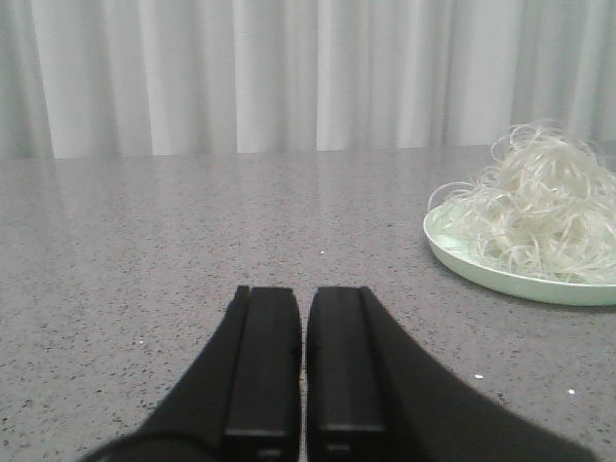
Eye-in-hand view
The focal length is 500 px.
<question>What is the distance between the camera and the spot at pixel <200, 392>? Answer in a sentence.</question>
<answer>The spot at pixel <200, 392> sits 3.0 inches from the camera.</answer>
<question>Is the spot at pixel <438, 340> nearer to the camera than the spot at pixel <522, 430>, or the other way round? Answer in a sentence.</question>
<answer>Of the spot at pixel <522, 430> and the spot at pixel <438, 340>, the one in front from the camera's view is the spot at pixel <522, 430>.</answer>
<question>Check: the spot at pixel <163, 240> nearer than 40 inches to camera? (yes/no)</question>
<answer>yes</answer>
